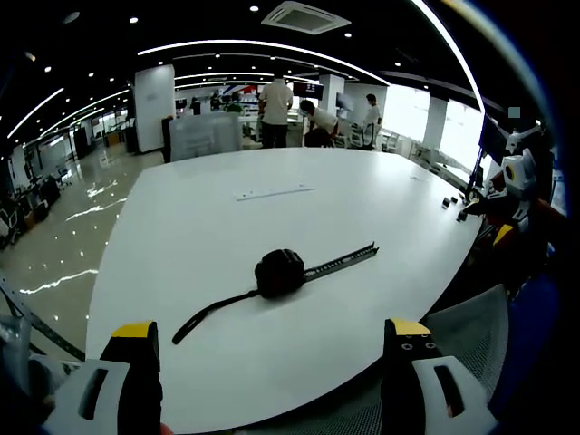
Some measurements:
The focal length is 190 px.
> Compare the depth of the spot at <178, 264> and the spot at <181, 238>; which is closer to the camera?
The spot at <178, 264>
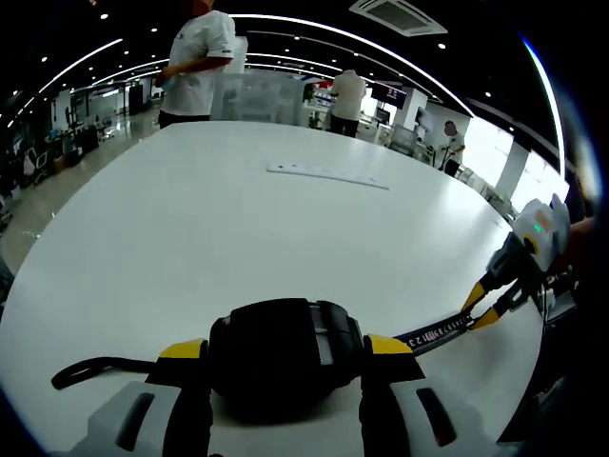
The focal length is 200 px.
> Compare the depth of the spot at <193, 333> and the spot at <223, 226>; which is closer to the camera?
The spot at <193, 333>
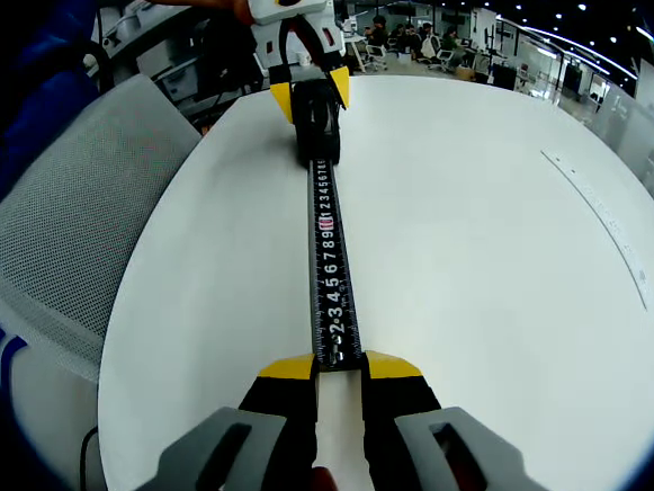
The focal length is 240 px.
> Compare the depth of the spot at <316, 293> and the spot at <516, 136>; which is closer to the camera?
The spot at <316, 293>
